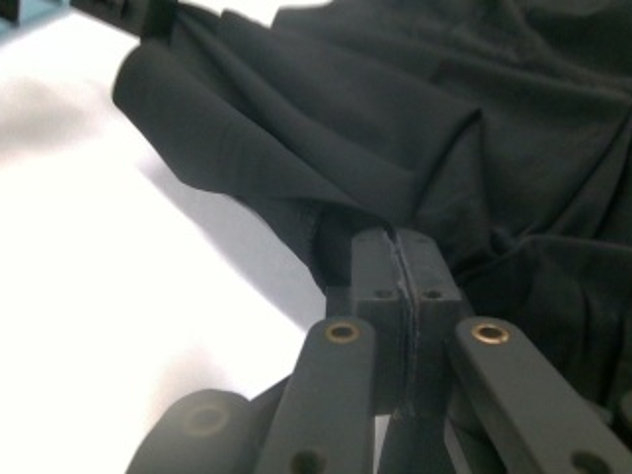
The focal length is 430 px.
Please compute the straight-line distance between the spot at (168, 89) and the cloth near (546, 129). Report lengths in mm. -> 155 millimeters
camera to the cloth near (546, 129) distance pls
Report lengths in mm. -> 175 millimeters
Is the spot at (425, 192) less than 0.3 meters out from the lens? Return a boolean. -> True
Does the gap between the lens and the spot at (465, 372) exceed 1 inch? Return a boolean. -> True
